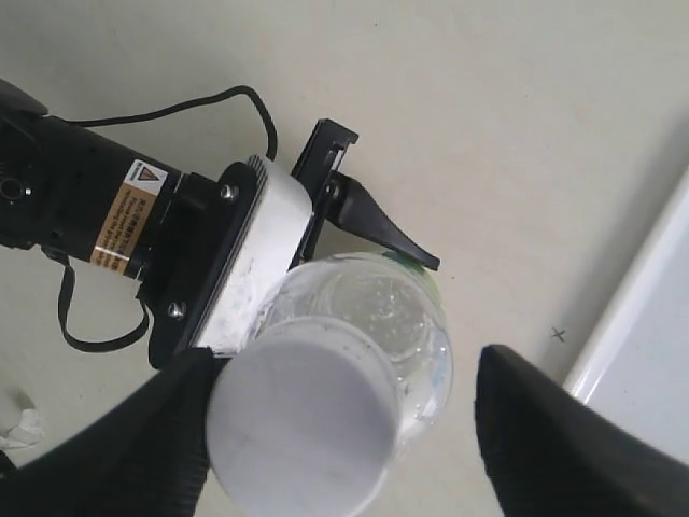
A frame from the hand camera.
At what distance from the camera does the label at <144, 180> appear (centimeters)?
Around 24.1 centimeters
